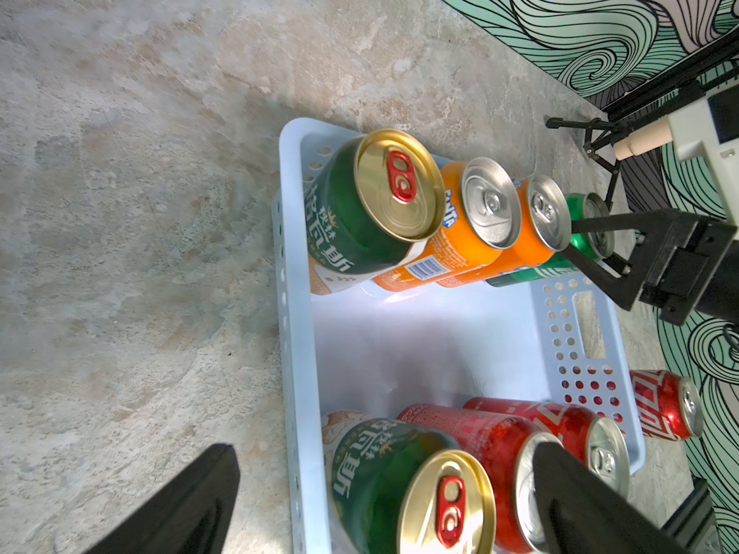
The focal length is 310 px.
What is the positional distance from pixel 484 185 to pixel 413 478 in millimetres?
151

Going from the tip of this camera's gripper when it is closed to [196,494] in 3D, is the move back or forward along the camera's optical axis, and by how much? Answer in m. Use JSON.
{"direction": "back", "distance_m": 0.018}

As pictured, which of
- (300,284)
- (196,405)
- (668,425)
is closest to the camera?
(300,284)

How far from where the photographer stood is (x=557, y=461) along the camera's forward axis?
80 millimetres

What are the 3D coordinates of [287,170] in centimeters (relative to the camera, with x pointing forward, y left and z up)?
(15.9, 4.1, 5.0)

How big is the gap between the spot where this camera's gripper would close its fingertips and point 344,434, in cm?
8.5

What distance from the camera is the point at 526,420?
177mm

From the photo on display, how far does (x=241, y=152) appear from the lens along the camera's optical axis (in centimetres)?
23.4

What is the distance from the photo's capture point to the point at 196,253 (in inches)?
8.14

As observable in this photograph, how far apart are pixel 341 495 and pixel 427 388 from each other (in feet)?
0.482

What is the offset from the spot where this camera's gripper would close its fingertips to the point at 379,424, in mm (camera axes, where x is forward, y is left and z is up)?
(70, -1, -21)

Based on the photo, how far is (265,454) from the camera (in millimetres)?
202

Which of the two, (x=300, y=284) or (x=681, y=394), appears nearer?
(x=300, y=284)

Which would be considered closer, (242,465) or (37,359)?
(37,359)

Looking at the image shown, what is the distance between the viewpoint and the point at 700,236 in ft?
0.662

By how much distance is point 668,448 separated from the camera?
50.9 centimetres

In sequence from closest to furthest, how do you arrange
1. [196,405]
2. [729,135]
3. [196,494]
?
[196,494], [196,405], [729,135]

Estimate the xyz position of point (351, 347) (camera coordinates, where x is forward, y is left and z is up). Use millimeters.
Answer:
(244, 13, -52)

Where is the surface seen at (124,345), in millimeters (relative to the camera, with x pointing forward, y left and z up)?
(180, 137, -36)

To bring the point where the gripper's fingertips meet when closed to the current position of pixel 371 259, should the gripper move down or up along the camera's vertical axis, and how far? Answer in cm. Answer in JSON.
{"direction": "up", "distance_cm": 6.0}

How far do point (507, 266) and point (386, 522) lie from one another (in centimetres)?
17.2

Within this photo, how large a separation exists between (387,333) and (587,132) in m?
0.520

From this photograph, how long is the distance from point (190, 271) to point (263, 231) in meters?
0.054

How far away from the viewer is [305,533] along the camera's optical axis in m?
0.130

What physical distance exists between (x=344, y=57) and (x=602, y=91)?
665 millimetres

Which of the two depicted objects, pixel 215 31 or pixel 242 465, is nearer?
pixel 242 465

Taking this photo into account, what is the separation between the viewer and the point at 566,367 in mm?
346
